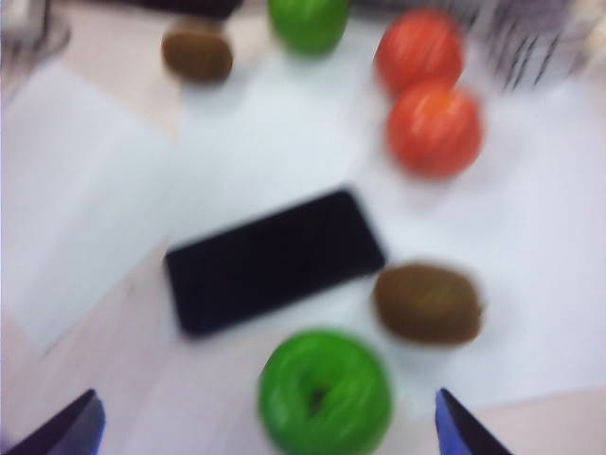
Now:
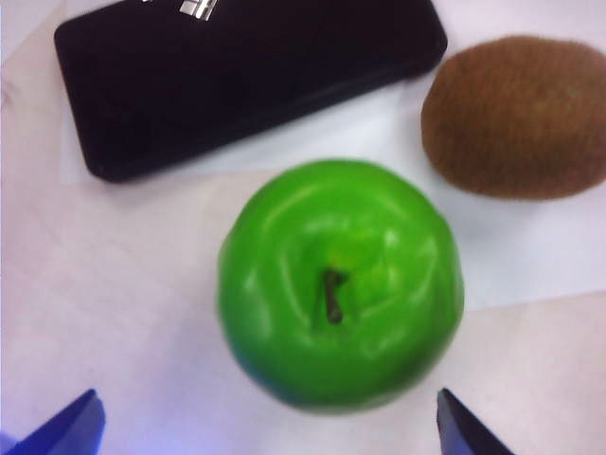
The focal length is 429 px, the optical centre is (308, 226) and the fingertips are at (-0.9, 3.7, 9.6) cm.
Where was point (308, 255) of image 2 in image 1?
[305, 379]
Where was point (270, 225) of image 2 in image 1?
[285, 364]
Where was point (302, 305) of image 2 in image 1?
[302, 406]
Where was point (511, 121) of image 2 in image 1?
[412, 307]
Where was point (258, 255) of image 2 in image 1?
[279, 380]
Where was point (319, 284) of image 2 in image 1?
[310, 396]
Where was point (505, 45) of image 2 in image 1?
[407, 269]
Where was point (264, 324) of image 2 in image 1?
[282, 416]
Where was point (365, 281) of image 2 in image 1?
[333, 394]
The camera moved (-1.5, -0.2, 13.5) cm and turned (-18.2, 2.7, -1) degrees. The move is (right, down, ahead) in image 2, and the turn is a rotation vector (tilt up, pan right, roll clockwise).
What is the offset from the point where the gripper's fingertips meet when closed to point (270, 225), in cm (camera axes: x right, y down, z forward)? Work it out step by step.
Match in image 1: (285, 364)
Lens distortion: small
Corrected for the turn = (285, 364) rotated by (18.2, -2.7, 1) degrees = (265, 223)
Shift in x = 265 - 270 = -5 px, too small to triangulate
Depth ~ 12.5 cm
Right of the camera = (x - centre x) * depth / focal length = (270 - 308) * 12.5 / 429 = -1.1 cm
Down from the camera = (y - centre y) * depth / focal length = (225 - 226) * 12.5 / 429 = 0.0 cm
From the fingertips = (right, down, depth) - fingertips = (-1.1, 0.0, 12.5) - (-0.9, 3.7, 9.6) = (-0.2, -3.7, 2.9) cm
Between the fingers? no
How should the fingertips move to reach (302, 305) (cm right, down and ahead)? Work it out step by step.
Match in image 1: (302, 406)
Lens distortion: too large to triangulate
Depth ~ 11.6 cm
Right of the camera = (x - centre x) * depth / focal length = (302 - 308) * 11.6 / 429 = -0.2 cm
Down from the camera = (y - centre y) * depth / focal length = (305 - 226) * 11.6 / 429 = 2.1 cm
From the fingertips = (right, down, depth) - fingertips = (-0.2, 2.1, 11.6) - (-0.9, 3.7, 9.6) = (0.7, -1.6, 2.0) cm
Between the fingers? no
